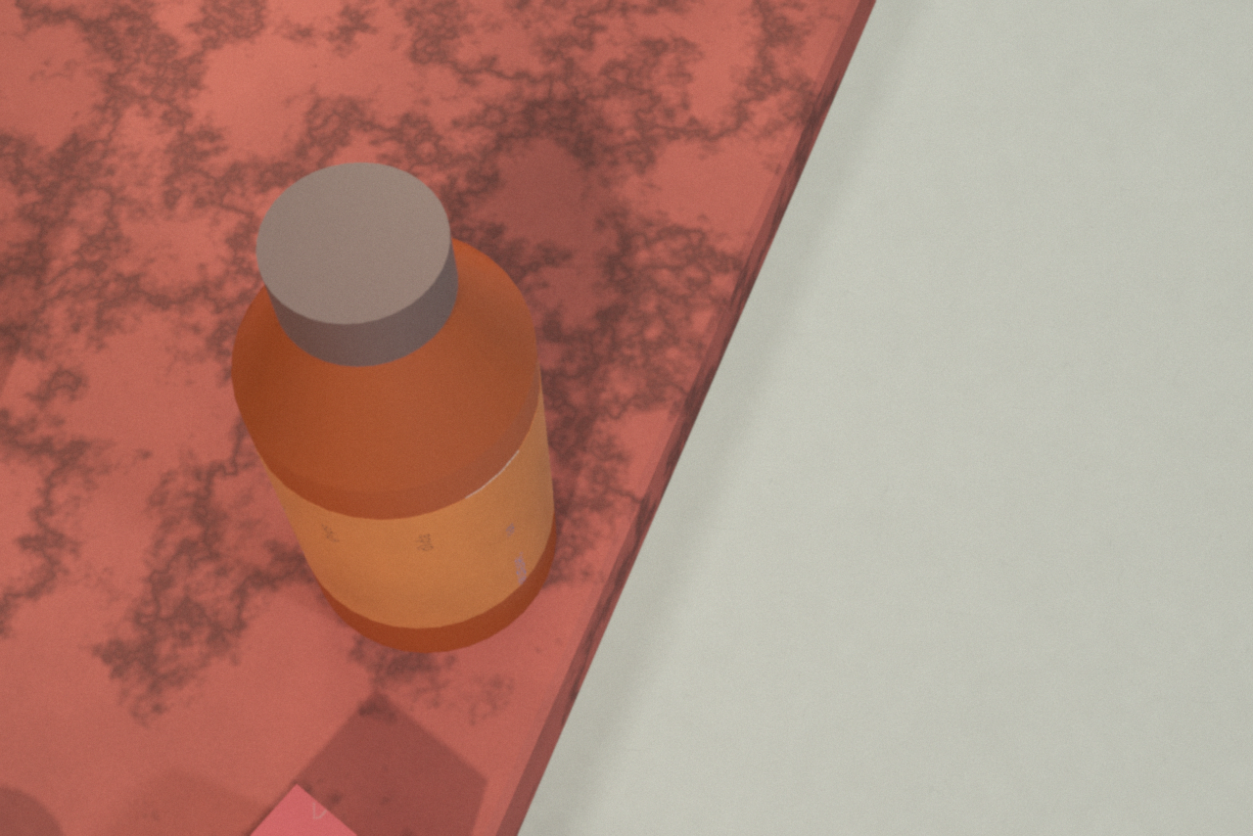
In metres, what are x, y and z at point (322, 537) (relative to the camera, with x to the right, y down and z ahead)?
(-0.055, 0.022, 0.297)

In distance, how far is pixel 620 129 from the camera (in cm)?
40.5

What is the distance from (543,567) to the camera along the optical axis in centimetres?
34.2

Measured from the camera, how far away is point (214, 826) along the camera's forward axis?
0.33m

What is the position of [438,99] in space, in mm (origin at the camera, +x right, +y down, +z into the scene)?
(-47, -80, 409)

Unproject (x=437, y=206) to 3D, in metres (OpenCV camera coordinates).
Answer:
(-0.030, -0.033, 0.256)

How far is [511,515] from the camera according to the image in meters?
0.30

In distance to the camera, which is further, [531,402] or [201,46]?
[201,46]

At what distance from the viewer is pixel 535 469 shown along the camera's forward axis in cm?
30.5

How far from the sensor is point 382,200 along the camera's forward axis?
10.10 inches

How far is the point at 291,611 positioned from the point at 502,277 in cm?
10.1

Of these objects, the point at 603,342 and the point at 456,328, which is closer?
the point at 456,328

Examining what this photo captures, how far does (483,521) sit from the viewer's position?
295 mm

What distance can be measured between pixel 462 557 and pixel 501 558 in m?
0.01

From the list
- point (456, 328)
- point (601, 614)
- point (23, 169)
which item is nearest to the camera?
point (456, 328)

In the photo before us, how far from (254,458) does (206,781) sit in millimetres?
73

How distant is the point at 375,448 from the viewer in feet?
0.88

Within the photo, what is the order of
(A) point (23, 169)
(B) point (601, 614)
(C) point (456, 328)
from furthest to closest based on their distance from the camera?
(A) point (23, 169) > (B) point (601, 614) > (C) point (456, 328)

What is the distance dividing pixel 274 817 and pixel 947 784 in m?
0.94

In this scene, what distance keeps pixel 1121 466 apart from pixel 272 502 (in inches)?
40.56

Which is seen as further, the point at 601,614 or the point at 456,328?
the point at 601,614

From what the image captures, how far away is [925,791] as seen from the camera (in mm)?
1160

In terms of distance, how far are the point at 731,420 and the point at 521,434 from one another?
3.341ft
